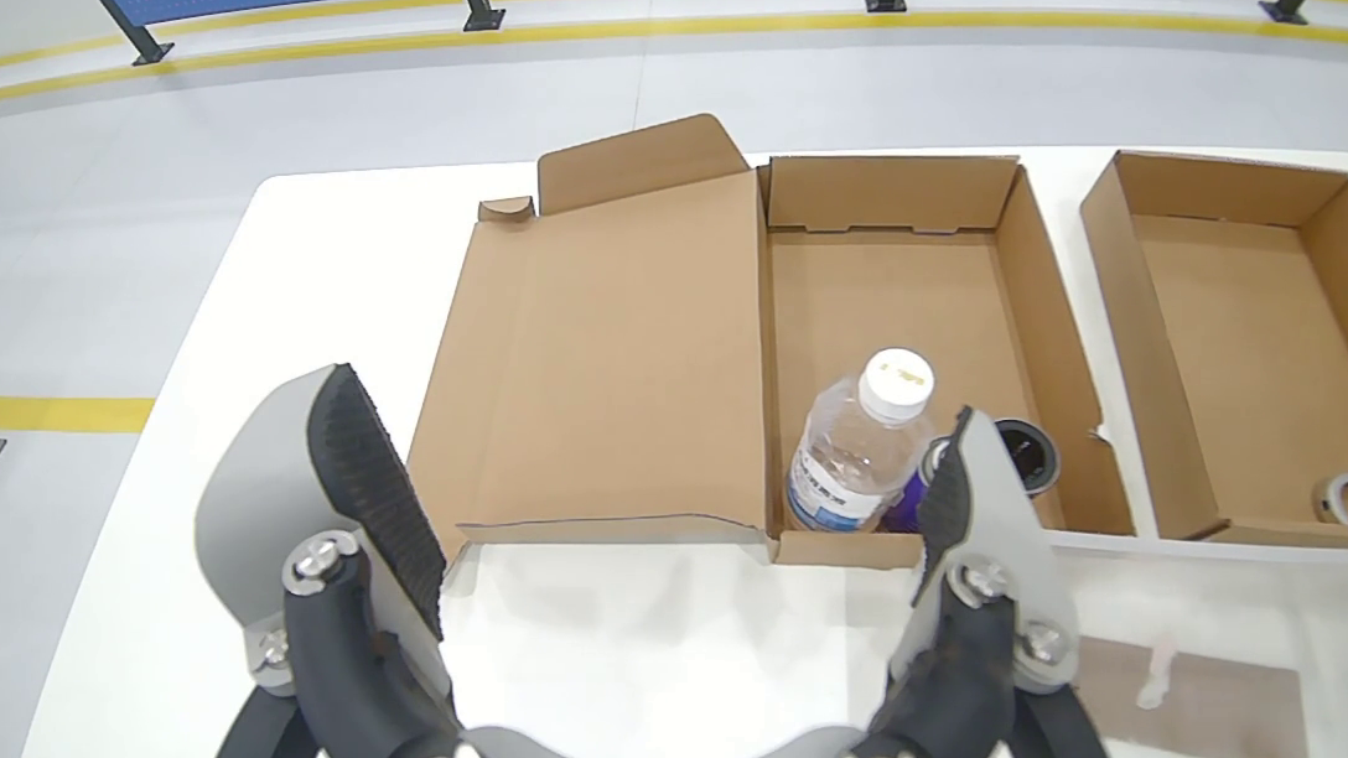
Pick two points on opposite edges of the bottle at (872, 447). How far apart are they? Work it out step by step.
Real size ≈ 5.9 cm
Edges: (812, 410), (912, 472)
Size in the image = √((912 - 812)² + (472 - 410)²) = 118 px
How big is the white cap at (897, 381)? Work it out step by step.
Real size ≈ 3.4 cm
Edges: (878, 420), (912, 352)
Size in the image = √((912 - 878)² + (420 - 352)²) = 76 px
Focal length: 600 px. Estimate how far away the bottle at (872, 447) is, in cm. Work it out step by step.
Distance = focal length × real size / size in the image = 600 × 5.9 / 118 = 30.0 cm
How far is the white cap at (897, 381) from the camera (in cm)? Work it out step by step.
Distance = focal length × real size / size in the image = 600 × 3.4 / 76 = 26.8 cm
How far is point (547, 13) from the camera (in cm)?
219.6
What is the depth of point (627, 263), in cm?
48.7
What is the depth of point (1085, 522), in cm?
38.1
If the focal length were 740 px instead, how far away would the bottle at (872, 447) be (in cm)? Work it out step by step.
Distance = focal length × real size / size in the image = 740 × 5.9 / 118 = 37.0 cm
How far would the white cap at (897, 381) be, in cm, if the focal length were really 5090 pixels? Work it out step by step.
Distance = focal length × real size / size in the image = 5090 × 3.4 / 76 = 227.7 cm
